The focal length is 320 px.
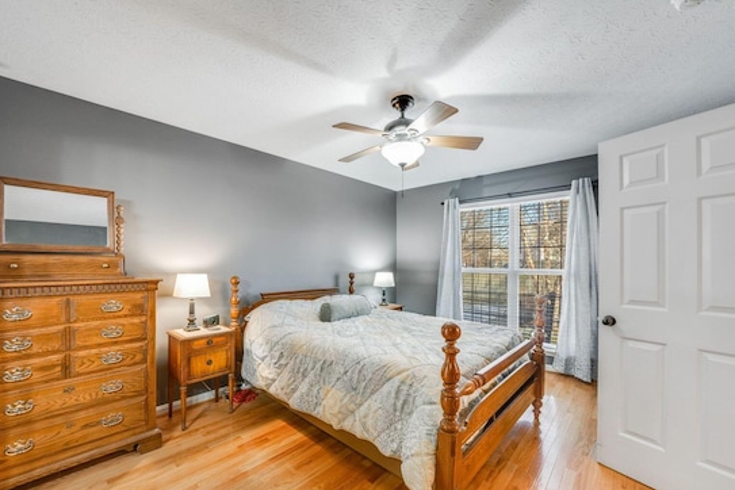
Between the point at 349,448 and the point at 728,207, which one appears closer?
the point at 728,207

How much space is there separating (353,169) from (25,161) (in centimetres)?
300

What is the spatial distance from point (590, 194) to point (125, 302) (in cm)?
444

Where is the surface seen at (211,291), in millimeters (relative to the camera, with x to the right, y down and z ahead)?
(-1520, 461, 2987)

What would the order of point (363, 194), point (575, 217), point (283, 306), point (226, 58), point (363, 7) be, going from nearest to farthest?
point (363, 7) → point (226, 58) → point (283, 306) → point (575, 217) → point (363, 194)

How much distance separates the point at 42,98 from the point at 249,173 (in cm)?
159

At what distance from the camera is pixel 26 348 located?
1672 millimetres

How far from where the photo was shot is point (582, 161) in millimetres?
3709

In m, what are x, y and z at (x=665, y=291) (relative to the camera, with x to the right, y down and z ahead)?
(1.68, 0.27, 1.85)

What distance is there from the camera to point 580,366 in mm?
3515

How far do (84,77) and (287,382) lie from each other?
2528 millimetres

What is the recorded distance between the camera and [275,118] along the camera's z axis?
2.64m

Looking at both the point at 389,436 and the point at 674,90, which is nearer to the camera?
the point at 389,436

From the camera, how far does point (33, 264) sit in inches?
72.6

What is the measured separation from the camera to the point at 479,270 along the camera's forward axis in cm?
456

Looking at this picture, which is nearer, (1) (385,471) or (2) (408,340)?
(1) (385,471)

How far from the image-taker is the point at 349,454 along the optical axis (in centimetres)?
214

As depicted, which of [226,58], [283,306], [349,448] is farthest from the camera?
[283,306]

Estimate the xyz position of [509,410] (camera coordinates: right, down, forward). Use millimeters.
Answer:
(955, 1131, 2140)

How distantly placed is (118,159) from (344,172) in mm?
2445

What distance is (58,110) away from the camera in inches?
89.1

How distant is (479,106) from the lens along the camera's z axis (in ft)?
8.14

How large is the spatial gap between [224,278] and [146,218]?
849 millimetres
